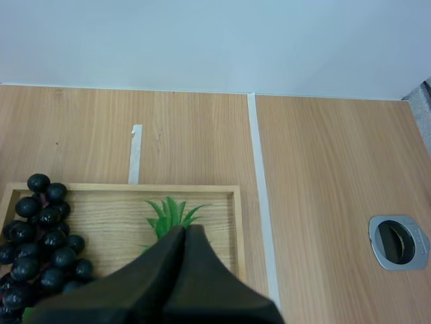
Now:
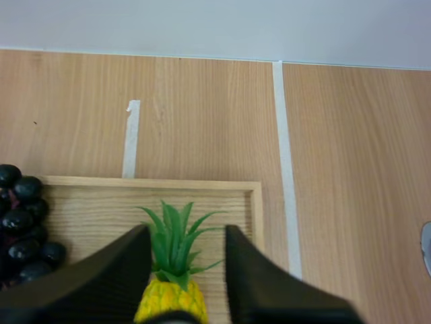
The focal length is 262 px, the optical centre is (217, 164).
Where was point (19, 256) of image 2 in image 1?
[51, 243]
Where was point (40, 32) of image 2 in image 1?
[64, 73]
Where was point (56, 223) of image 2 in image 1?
[75, 222]
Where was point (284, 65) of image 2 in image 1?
[256, 96]
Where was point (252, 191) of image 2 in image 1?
[232, 193]
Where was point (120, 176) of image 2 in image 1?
[127, 183]
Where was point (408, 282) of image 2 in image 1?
[360, 263]
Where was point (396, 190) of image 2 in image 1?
[348, 192]
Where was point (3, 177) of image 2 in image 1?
[37, 183]
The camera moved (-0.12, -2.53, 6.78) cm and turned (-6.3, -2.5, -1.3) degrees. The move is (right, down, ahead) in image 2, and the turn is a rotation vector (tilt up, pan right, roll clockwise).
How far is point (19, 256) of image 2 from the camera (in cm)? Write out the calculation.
Match in image 1: (51, 243)
Lens distortion: small
With the camera's turn undone = (51, 243) rotated by (6.3, 2.5, 1.3) degrees = (69, 207)
Disparity in x = 69 - 19 = 50 px
Pixels from centre = 69 - 217 = -148 px
Depth = (focal length × move right - pixels from centre × move ahead) / disparity = (262 × (-0.12) - (-148) × 6.78) / 50 = (-31.44 - (-1003.44)) / 50 = 972 / 50 = 19.4 cm
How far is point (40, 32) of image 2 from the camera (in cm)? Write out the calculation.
Match in image 1: (64, 73)
Lens distortion: small
With the camera's turn undone = (64, 73) rotated by (6.3, 2.5, 1.3) degrees = (75, 39)
Disparity in x = 75 - 40 = 35 px
Pixels from centre = 75 - 217 = -142 px
Depth = (focal length × move right - pixels from centre × move ahead) / disparity = (262 × (-0.12) - (-142) × 6.78) / 35 = (-31.44 - (-962.76)) / 35 = 931.32 / 35 = 26.6 cm
